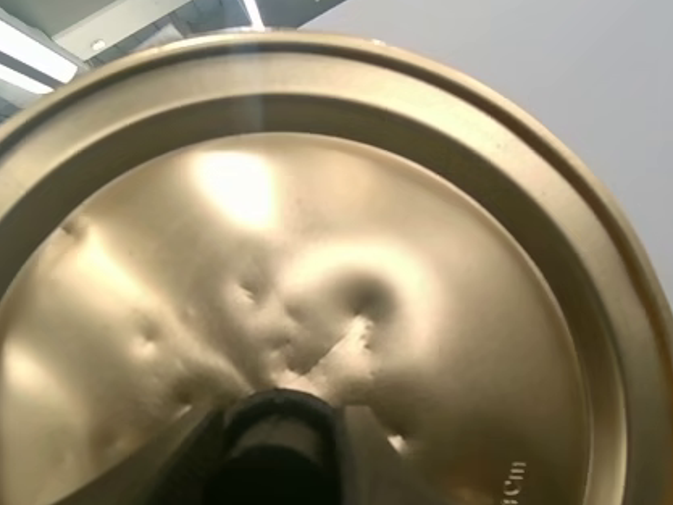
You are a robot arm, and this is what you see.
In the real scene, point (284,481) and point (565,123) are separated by 0.264 m, point to point.
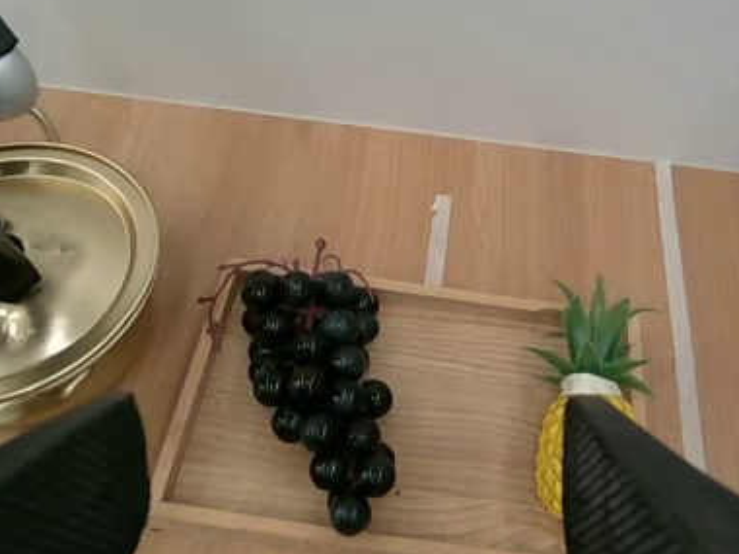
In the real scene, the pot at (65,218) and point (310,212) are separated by 0.159 m, point to point.
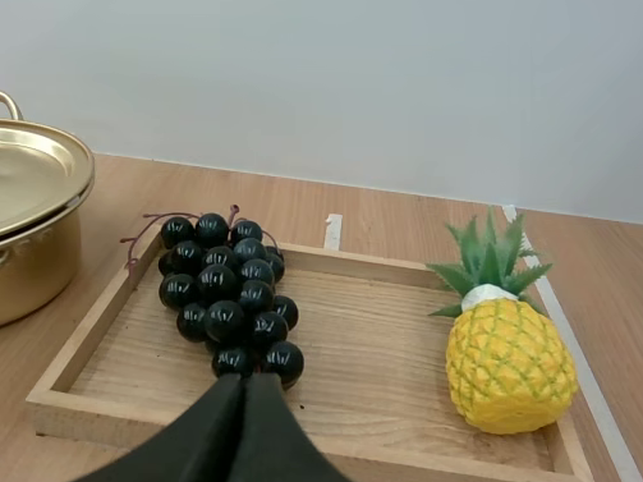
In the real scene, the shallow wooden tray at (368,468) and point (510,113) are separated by 0.335 m, point to point.
